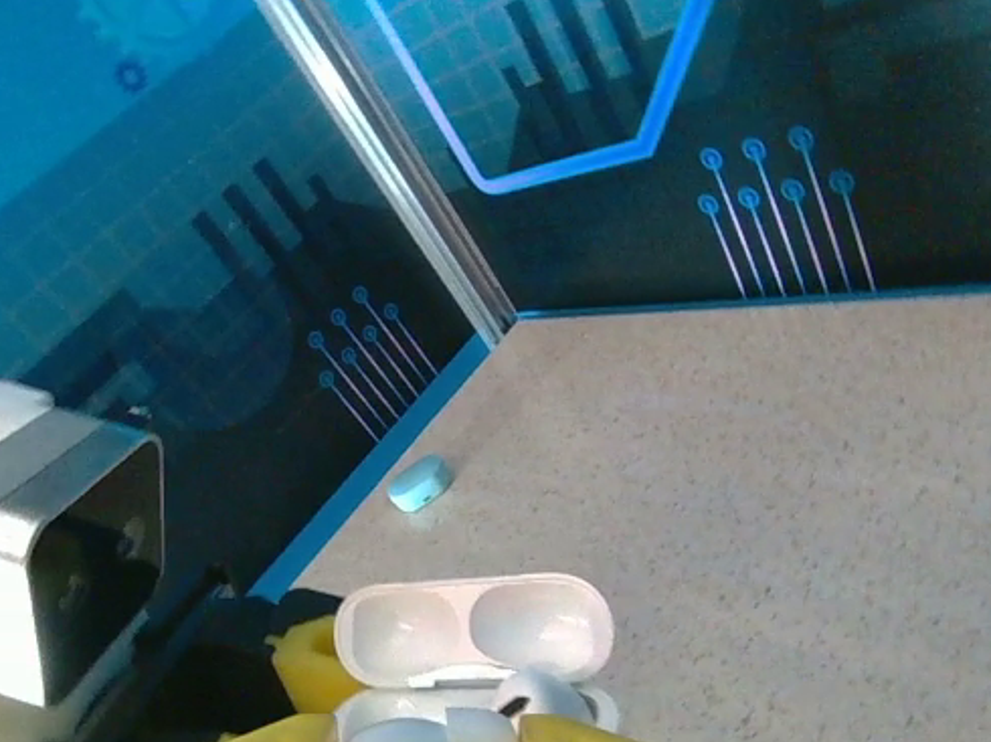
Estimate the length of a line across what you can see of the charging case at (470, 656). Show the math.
Real span ~ 5.7 cm
Edges: (340, 661), (609, 651)
Span in the image = sqrt((609 - 340)**2 + (661 - 651)**2) = 269 px
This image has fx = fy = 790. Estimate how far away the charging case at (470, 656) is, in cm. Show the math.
Depth = focal length * real span / span in the image = 790 * 5.7 / 269 = 16.7 cm
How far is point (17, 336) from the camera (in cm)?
67.9
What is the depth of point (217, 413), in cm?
79.0
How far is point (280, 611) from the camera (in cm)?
19.2
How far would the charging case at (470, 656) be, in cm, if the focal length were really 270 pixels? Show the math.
Depth = focal length * real span / span in the image = 270 * 5.7 / 269 = 5.7 cm
